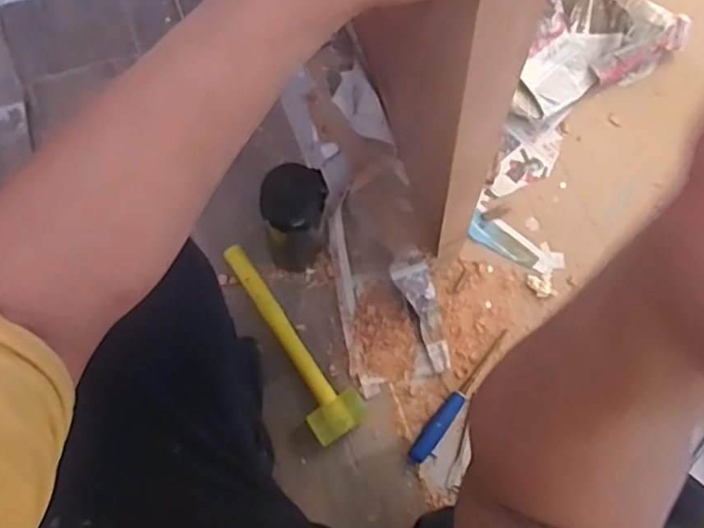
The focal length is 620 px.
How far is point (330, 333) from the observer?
92.3 centimetres

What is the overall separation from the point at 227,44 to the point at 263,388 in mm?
726

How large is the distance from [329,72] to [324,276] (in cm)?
33.3

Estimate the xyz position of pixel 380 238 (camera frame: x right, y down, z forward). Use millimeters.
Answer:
(44, -39, 969)

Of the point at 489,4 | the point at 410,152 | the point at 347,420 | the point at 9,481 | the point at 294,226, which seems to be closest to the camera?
the point at 9,481

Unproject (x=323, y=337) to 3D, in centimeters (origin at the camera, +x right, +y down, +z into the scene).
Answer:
(-4.3, 10.9, 92.0)

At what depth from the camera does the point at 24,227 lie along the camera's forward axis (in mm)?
286

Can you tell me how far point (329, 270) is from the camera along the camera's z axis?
94.9cm

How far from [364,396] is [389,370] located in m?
0.055

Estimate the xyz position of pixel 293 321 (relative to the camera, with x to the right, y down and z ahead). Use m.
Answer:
(-0.088, 0.086, 0.930)

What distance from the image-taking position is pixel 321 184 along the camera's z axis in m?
0.725

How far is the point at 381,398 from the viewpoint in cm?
90.4

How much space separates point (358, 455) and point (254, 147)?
0.491 m

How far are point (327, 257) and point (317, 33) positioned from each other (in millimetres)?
698

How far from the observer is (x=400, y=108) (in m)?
0.951

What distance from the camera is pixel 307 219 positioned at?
728mm

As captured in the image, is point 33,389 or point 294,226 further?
point 294,226

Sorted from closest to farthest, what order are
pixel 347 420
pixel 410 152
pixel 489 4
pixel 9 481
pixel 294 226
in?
1. pixel 9 481
2. pixel 489 4
3. pixel 294 226
4. pixel 347 420
5. pixel 410 152

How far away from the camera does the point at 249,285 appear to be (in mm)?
893

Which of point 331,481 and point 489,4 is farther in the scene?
point 331,481

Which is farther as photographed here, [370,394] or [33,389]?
[370,394]

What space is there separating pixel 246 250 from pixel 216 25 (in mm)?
697

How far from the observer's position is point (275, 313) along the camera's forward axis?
2.946 ft
